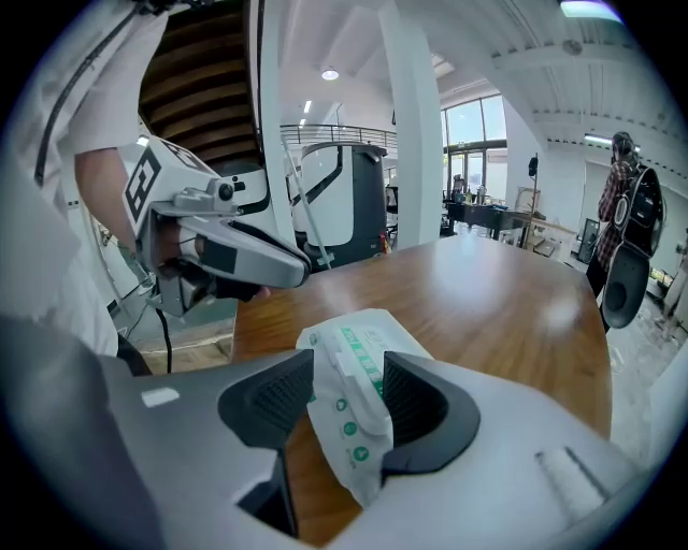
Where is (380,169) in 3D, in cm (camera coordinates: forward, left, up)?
(116.8, -27.1, 83.9)

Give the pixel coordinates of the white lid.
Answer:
(360, 379)

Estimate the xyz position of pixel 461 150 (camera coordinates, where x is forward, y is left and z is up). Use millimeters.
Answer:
(4356, -4238, 4485)

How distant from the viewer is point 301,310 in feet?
0.94

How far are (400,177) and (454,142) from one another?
21.830ft

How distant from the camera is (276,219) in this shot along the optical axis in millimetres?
868

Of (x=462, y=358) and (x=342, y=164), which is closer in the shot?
(x=462, y=358)

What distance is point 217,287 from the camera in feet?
0.44

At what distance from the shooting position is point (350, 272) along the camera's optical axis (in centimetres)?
41.2

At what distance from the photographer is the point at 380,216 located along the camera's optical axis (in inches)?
51.32

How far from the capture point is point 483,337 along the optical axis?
0.608ft

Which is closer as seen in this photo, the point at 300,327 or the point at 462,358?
the point at 462,358

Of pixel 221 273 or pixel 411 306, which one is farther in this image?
pixel 411 306

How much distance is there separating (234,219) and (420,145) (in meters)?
1.07

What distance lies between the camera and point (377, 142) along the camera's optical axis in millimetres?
5663

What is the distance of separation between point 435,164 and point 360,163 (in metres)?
0.56

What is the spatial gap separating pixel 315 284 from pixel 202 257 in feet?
0.94

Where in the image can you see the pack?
[347,436]

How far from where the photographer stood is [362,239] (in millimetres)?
1328
